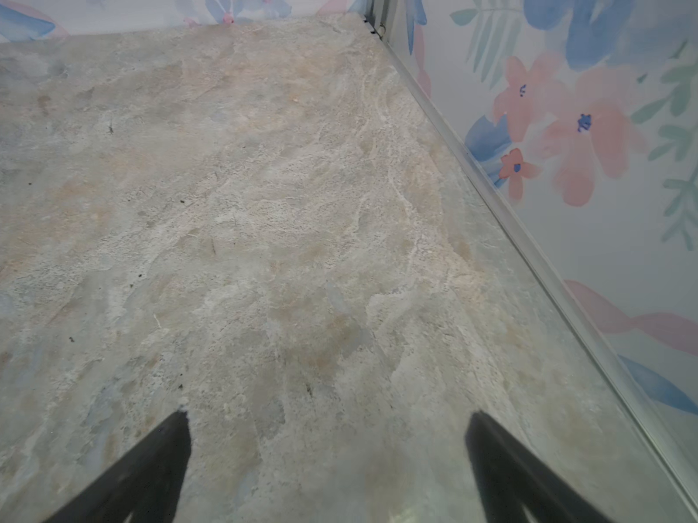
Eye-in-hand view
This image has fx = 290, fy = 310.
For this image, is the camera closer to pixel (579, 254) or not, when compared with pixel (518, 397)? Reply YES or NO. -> NO.
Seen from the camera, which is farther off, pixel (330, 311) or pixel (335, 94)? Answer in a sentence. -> Given pixel (330, 311) and pixel (335, 94), the farther one from the lens is pixel (335, 94).
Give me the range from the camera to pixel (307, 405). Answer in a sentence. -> Seen from the camera, pixel (307, 405) lies at a depth of 180 millimetres.
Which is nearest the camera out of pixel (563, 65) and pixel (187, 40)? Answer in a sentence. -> Of pixel (187, 40) and pixel (563, 65), the one nearer the lens is pixel (563, 65).
